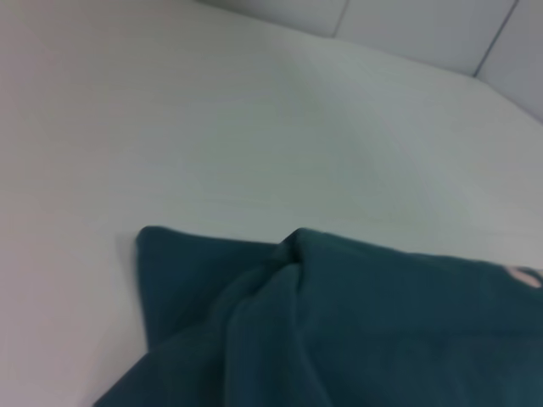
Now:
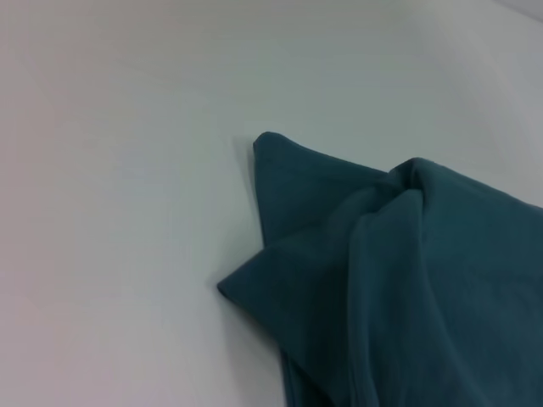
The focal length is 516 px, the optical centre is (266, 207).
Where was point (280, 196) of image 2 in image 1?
[165, 290]
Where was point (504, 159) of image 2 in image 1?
[397, 208]
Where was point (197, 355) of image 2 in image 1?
out of view
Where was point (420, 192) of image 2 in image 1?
[298, 265]
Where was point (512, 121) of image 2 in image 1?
[404, 168]
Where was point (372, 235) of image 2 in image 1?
[248, 322]
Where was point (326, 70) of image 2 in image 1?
[216, 148]
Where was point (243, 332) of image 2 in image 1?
out of view
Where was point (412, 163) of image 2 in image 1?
[296, 234]
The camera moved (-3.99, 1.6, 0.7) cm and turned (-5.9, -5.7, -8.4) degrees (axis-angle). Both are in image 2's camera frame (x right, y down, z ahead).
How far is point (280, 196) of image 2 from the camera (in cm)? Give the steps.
Match in image 1: (165, 290)
Lens distortion: small
Corrected for the turn = (165, 290) rotated by (5.9, 5.7, 8.4) degrees = (211, 224)
Shift in x = 211 - 280 = -69 px
Pixels from centre = 211 - 266 = -55 px
Depth = (focal length * move right - pixels from centre * move ahead) / shift = (516 * (-3.99) - (-55) * 0.7) / (-69) = (-2058.84 - (-38.5)) / (-69) = -2020.34 / (-69) = 29.3 cm
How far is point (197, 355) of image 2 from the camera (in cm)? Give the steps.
Match in image 1: out of view, so can't triangulate
Depth: about 20.7 cm
